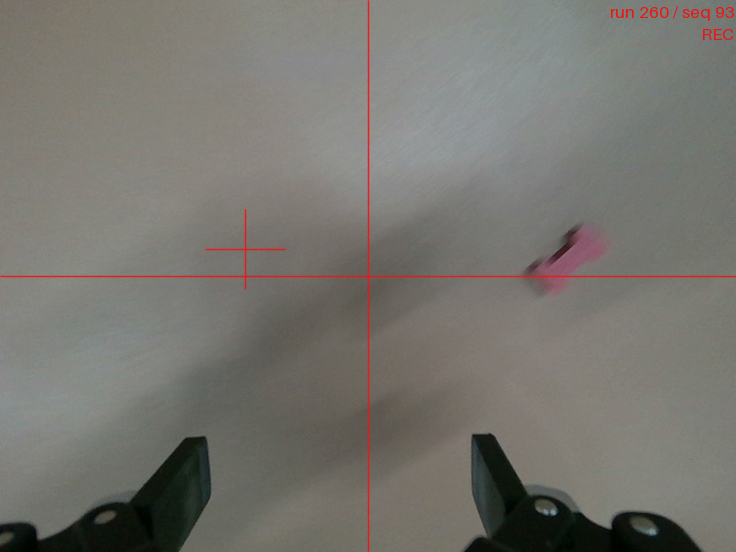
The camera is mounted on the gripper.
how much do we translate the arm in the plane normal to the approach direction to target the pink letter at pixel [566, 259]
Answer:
right 4.1 in / up 2.5 in
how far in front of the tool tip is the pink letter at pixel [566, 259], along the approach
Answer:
2.1 in
